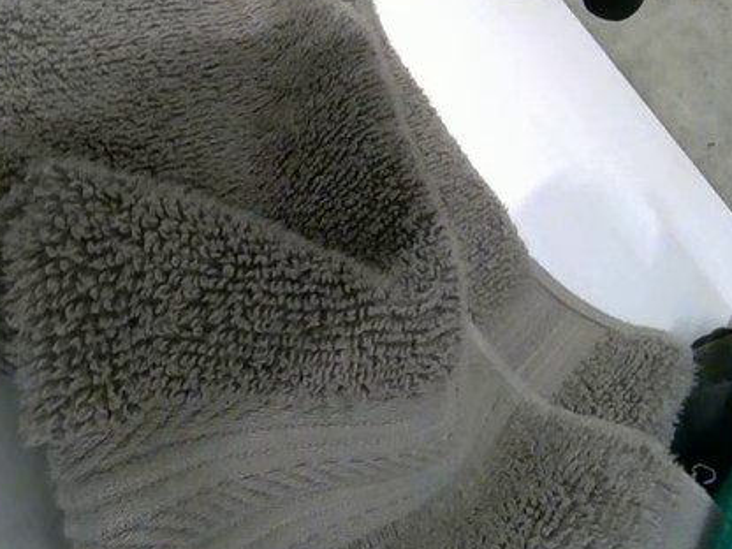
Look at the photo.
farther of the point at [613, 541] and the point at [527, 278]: the point at [527, 278]
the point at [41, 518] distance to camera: 12.1cm
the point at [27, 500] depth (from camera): 12.1cm
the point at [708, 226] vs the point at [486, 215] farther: the point at [708, 226]
